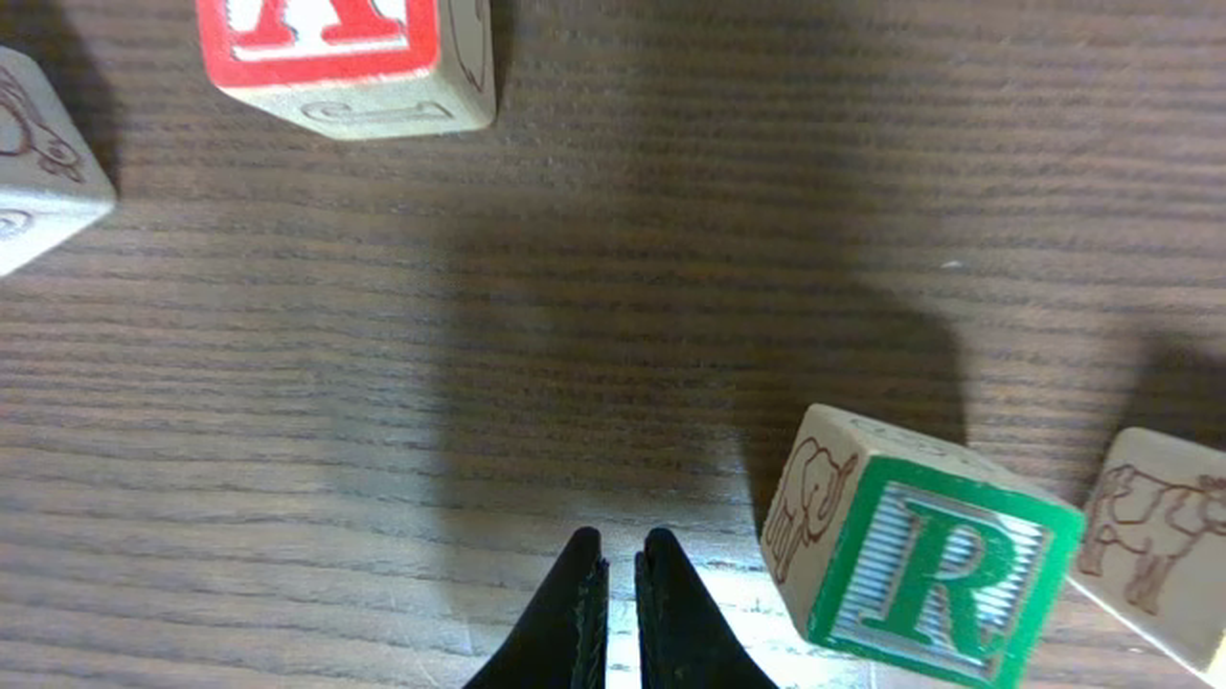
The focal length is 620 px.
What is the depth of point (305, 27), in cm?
7.5
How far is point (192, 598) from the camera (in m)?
0.117
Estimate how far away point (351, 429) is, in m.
0.113
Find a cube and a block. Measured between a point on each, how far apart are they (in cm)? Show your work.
Cube: pixel (1152, 557), depth ≈ 9.4 cm
Block: pixel (364, 67), depth ≈ 7.6 cm
Gap in the image plane ≈ 13.1 cm
Depth gap = 9.4 − 7.6 = 1.8 cm
Total distance = √(gap in the image plane² + depth gap²) = √(13.1² + 1.8²) = 13.2 cm
